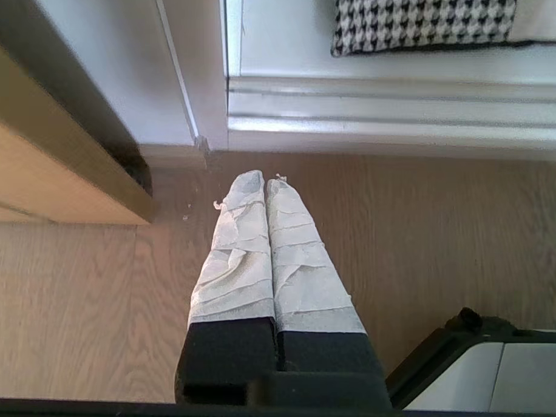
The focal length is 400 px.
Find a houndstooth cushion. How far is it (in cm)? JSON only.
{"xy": [396, 14], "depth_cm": 55.8}
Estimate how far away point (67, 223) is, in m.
0.66
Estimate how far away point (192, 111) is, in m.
0.53
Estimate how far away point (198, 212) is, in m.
0.68
